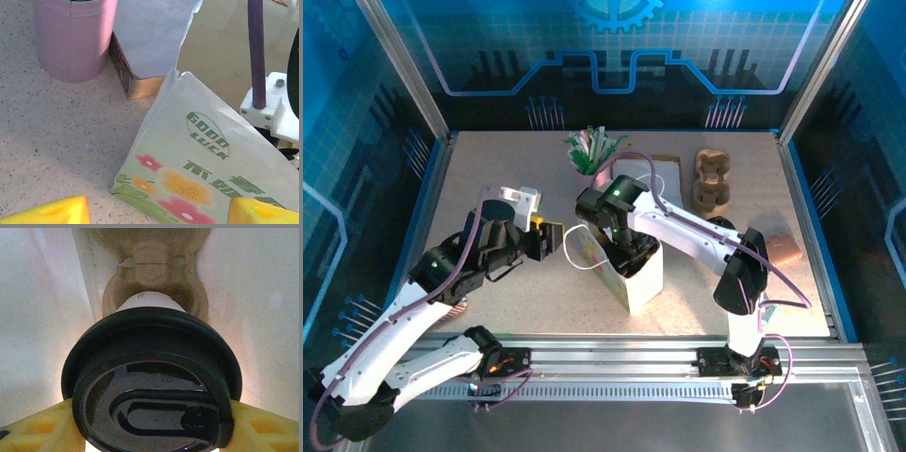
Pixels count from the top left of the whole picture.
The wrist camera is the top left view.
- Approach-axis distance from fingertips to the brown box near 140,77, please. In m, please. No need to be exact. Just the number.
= 0.34
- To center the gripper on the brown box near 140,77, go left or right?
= left
